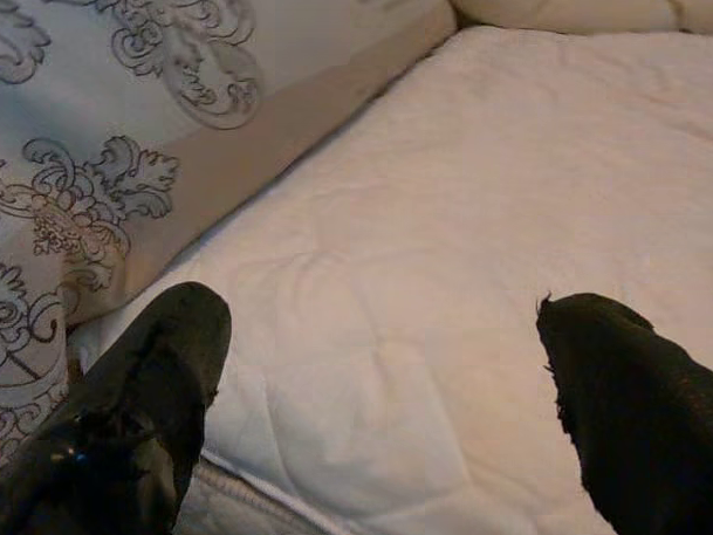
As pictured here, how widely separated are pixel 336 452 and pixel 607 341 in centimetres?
26.3

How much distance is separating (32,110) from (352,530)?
34.2 centimetres

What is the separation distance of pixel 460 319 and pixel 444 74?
601mm

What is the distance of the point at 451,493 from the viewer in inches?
11.32

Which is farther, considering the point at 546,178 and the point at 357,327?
the point at 546,178

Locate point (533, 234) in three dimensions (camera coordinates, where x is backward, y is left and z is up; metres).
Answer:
(-0.458, -0.171, 0.032)

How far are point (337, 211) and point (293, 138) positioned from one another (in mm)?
99

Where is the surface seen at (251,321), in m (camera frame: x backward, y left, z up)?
(-0.374, 0.084, -0.043)

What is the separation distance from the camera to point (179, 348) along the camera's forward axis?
7.7 centimetres

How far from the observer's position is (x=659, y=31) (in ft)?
3.230

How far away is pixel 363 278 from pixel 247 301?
0.100 m

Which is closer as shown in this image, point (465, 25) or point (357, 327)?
point (357, 327)

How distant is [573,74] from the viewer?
822 mm

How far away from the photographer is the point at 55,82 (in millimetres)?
312

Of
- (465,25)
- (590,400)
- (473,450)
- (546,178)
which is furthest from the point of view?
(465,25)

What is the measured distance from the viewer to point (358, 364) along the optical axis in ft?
1.121

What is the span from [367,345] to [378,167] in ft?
0.897

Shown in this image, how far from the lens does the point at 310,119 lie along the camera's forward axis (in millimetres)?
534

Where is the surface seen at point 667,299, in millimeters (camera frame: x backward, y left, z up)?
(-385, -253, -26)

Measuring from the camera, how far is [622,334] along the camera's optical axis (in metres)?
0.079

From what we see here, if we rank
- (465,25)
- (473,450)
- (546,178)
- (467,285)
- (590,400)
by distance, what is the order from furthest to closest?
(465,25), (546,178), (467,285), (473,450), (590,400)

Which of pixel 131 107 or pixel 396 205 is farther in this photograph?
pixel 396 205

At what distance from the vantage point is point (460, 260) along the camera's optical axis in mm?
426
